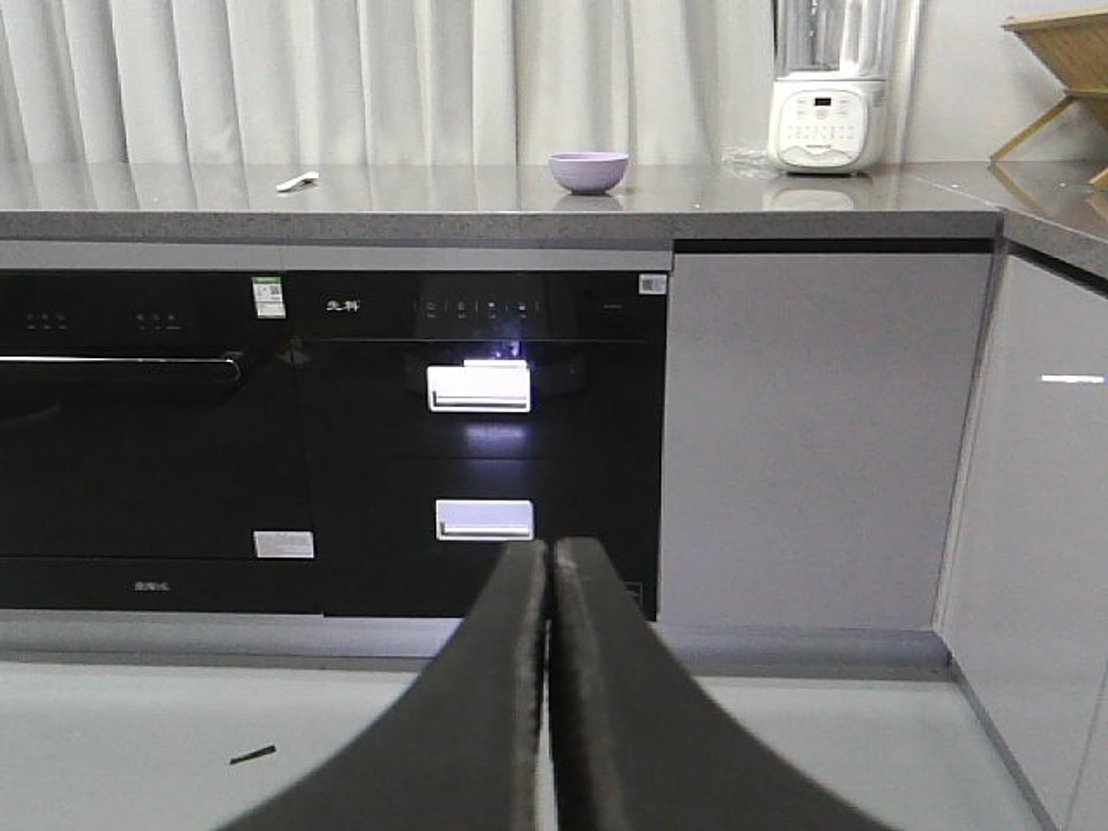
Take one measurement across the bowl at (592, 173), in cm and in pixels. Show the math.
Real span ≈ 11.4 cm
Edge pixels: (553, 173), (624, 173)
Apparent span = 624 - 553 = 71 px
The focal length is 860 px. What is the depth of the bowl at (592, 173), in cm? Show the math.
Depth = focal length · real span / apparent span = 860 · 11.4 / 71 = 138.1 cm
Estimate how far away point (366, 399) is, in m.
1.366
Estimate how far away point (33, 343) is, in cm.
135.1
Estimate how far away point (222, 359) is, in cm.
133.7
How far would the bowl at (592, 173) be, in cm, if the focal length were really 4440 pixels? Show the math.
Depth = focal length · real span / apparent span = 4440 · 11.4 / 71 = 712.9 cm
